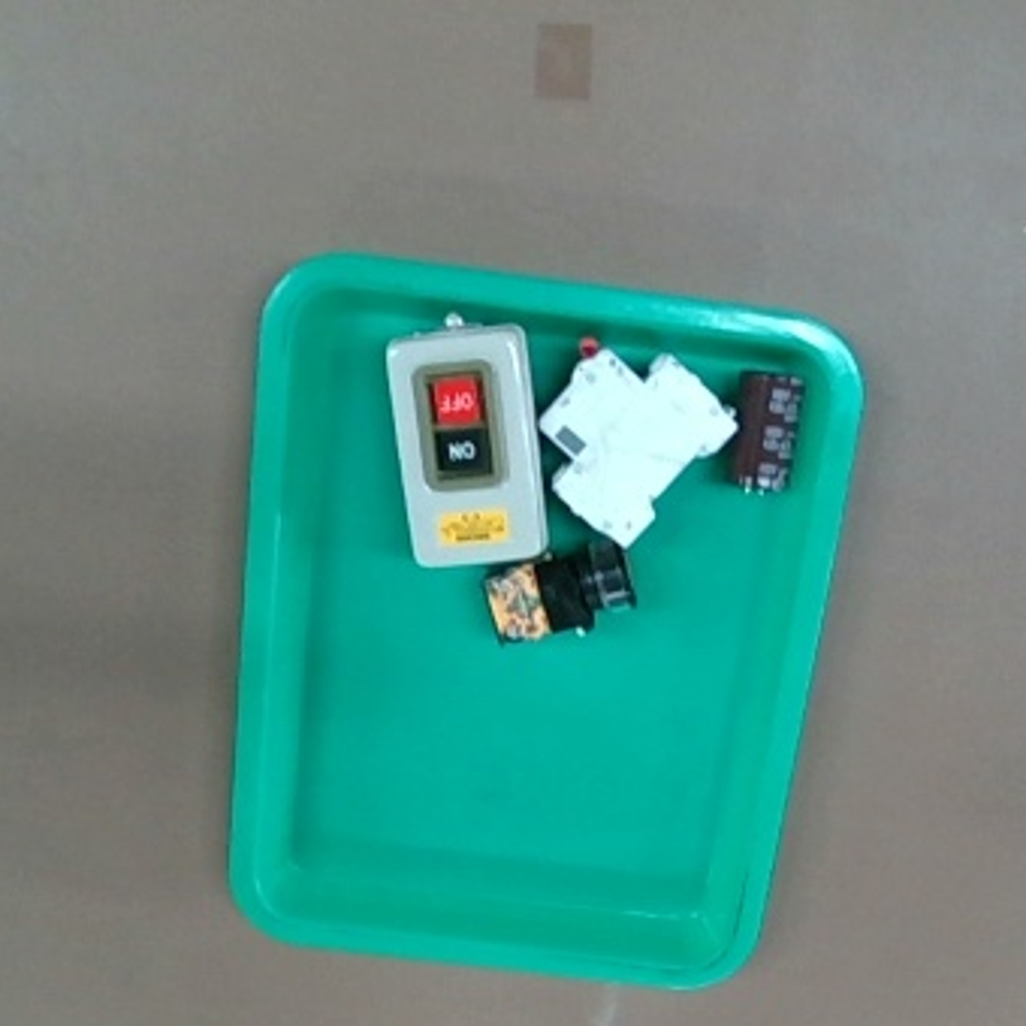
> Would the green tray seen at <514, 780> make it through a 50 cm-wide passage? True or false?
true
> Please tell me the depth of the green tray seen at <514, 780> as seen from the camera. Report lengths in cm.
Around 58.7 cm.
